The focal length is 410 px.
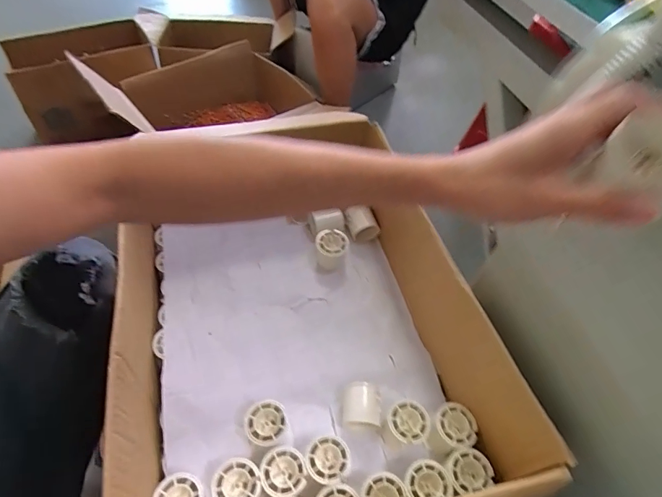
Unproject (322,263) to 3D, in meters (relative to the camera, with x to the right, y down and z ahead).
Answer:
(-0.015, 0.026, 0.731)

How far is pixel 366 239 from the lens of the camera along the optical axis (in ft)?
2.484

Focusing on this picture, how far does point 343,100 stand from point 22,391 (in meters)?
1.169

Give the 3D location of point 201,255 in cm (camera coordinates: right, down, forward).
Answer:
(-23.7, 1.3, 75.1)

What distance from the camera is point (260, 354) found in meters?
0.617

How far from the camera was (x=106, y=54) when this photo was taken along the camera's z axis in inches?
49.07

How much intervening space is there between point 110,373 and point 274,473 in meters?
0.227

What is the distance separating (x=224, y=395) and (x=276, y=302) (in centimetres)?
16.2

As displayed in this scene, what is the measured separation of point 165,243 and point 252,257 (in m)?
0.158

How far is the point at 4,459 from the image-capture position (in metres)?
0.450

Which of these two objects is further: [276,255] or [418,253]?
[418,253]

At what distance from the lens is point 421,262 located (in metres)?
0.848

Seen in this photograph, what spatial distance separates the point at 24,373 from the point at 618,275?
26.72 inches

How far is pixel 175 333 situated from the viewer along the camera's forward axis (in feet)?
2.070

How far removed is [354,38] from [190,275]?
780 mm

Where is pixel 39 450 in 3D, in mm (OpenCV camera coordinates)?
(-328, 227, 462)

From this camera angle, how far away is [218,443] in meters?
0.544

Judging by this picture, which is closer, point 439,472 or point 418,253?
point 439,472

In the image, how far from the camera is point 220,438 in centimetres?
54.7

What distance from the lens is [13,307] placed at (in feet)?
1.388

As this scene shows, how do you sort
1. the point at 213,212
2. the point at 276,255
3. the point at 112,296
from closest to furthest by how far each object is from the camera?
1. the point at 213,212
2. the point at 112,296
3. the point at 276,255

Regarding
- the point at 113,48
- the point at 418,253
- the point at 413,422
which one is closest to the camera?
the point at 413,422

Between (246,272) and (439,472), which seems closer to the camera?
(439,472)
